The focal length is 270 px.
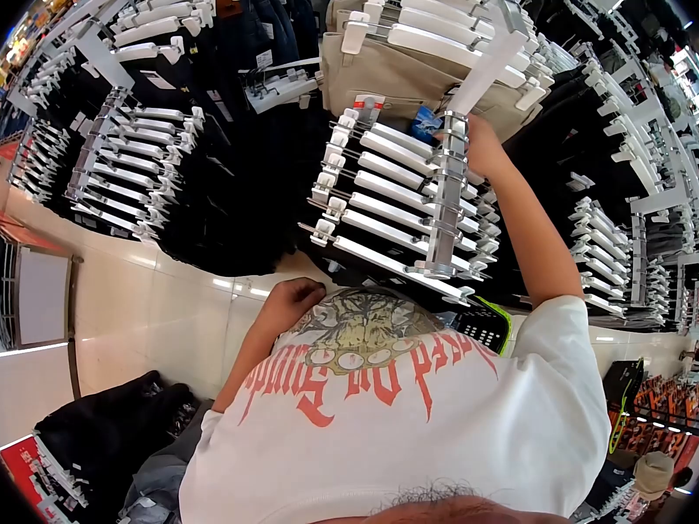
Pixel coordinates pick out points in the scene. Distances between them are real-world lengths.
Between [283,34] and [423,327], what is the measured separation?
0.682 metres

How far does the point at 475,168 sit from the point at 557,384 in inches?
12.50

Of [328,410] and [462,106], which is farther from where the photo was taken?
[462,106]

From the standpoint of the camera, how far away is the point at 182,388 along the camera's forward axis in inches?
52.76

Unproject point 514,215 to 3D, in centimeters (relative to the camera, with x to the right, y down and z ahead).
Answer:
(24.5, -6.8, 33.8)

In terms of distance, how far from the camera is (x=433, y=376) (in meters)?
0.211

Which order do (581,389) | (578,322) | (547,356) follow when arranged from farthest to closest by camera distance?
1. (578,322)
2. (547,356)
3. (581,389)

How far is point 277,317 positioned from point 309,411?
234 mm

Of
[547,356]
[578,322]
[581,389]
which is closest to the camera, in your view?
[581,389]

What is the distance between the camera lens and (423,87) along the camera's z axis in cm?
31.8

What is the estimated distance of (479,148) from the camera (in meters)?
0.344

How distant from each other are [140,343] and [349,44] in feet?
7.245

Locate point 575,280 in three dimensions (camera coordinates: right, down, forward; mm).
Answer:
(335, 30, 291)

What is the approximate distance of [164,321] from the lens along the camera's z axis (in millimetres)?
1395

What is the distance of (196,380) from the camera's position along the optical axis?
4.465 feet

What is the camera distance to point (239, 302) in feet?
4.704

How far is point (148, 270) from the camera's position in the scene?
143.9cm

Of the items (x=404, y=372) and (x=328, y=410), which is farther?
(x=404, y=372)

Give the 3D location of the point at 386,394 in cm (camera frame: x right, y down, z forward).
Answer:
(2.9, 10.8, 19.8)

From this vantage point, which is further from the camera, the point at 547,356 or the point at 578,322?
the point at 578,322

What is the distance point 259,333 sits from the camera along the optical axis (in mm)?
402

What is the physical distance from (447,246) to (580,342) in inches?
8.21

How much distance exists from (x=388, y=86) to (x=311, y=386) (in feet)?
1.299
